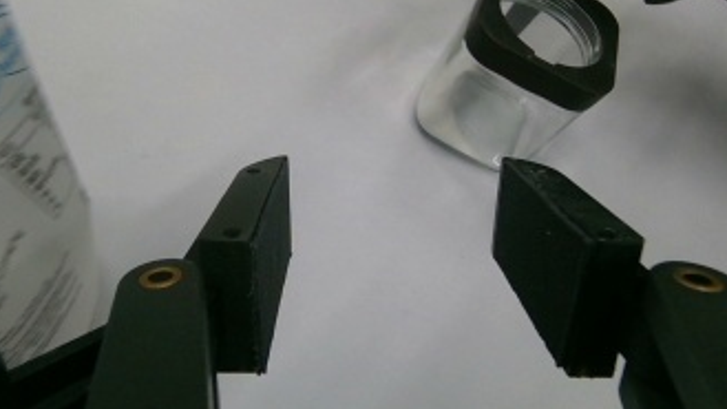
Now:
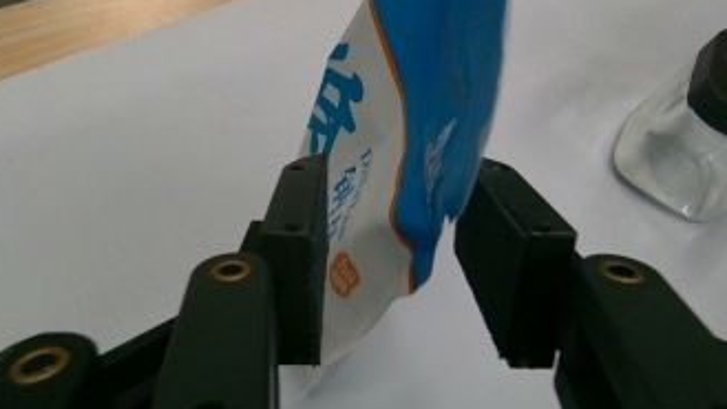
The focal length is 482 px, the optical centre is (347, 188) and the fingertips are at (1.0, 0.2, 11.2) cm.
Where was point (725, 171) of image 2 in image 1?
[536, 112]
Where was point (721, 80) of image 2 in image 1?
[492, 19]
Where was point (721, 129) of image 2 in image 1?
[501, 72]
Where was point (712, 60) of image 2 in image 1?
out of view
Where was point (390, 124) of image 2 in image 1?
out of view
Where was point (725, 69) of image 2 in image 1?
[498, 6]
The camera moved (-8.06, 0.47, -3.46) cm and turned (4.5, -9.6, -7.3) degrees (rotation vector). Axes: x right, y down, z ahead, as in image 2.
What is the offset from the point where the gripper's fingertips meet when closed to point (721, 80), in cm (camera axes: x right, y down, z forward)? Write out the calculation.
Match in image 1: (492, 19)
Lens distortion: small
With the camera's turn undone = (492, 19) rotated by (-4.5, 9.6, 7.3) degrees = (600, 76)
Parallax in x = 600 - 721 = -121 px
Pixels from centre = 600 - 347 = 253 px
Depth = (focal length * move right - pixels from centre * move ahead) / parallax = (482 * (-8.06) - 253 * (-3.46)) / (-121) = (-3884.92 - (-875.38)) / (-121) = -3009.54 / (-121) = 24.9 cm
Right of the camera ~ 19.6 cm
Down from the camera ~ -5.6 cm
Offset = (right, down, depth) - fingertips = (19.6, -5.6, 24.9) - (1.0, 0.2, 11.2) = (18.6, -5.8, 13.7) cm
Between the fingers? no
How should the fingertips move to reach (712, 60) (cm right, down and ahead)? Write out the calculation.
Match in image 1: out of view, so can't triangulate
Depth ~ 25.5 cm
Right of the camera ~ 19.6 cm
Down from the camera ~ -6.8 cm
Offset = (right, down, depth) - fingertips = (19.6, -6.8, 25.5) - (1.0, 0.2, 11.2) = (18.6, -7.0, 14.3) cm
Between the fingers? no
